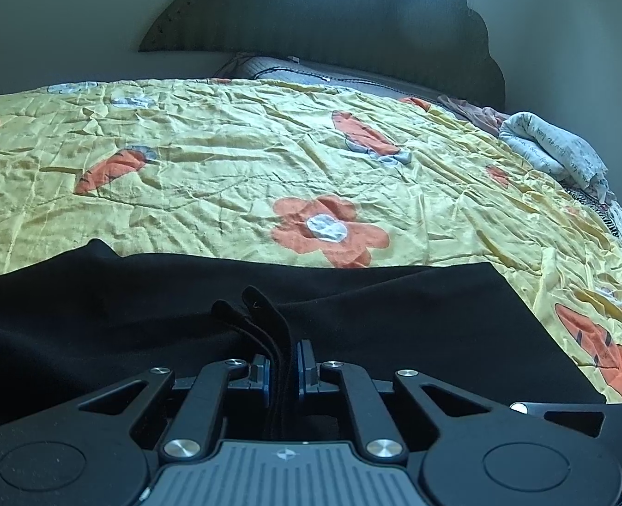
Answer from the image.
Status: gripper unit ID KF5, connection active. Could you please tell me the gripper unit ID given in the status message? The gripper unit ID is KF5.
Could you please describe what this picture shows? A dark gripper pinches a piece of black fabric lying on a bed with a yellow floral cover, with a dark curved headboard behind it.
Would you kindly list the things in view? There is a gripper, a black cloth, a yellow floral bedspread, a dark headboard, and a pale bundle of fabric.
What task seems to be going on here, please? Handling or folding black cloth
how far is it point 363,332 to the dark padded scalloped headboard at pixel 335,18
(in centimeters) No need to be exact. ~149cm
